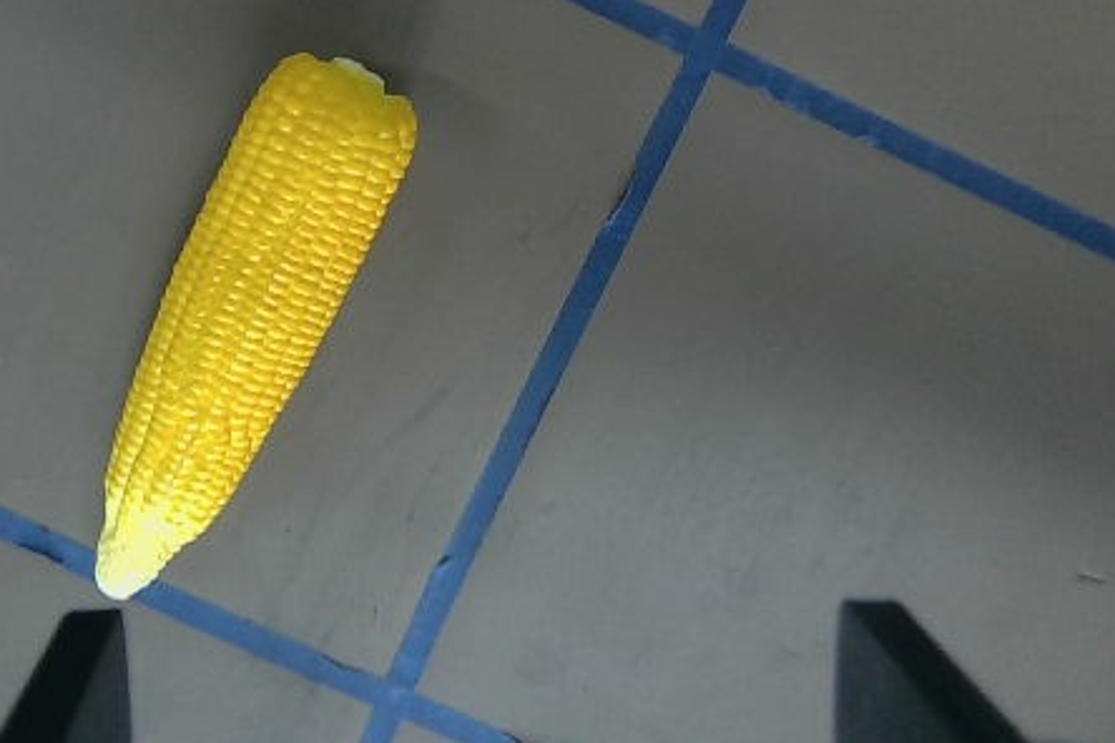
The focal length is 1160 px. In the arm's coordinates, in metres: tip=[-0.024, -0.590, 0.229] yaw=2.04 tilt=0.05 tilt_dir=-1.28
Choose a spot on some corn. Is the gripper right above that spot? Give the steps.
Corn: pixel (320, 149)
Where the gripper would land: (451, 323)
Error right in the image ≈ -0.038 m
Error up in the image ≈ 0.060 m
Image right, in the arm's axes = (cos(yaw), sin(yaw)) = (cos(2.04), sin(2.04)) = (-0.452, 0.892)
Image up, in the arm's axes = (-sin(yaw), cos(yaw)) = (-0.892, -0.452)
Move = error right × image right + error up × image up = -0.038 × (-0.452, 0.892) + 0.060 × (-0.892, -0.452) = (-0.036, -0.061) m
Goal = tip + move = (-0.024, -0.590) + (-0.036, -0.061) = (-0.060, -0.651) m
Distance to move = √((-0.036)² + (-0.061)²) = 0.071 m
Lined up (within 0.02 m)? 0.071 ≥ 0.02, so no
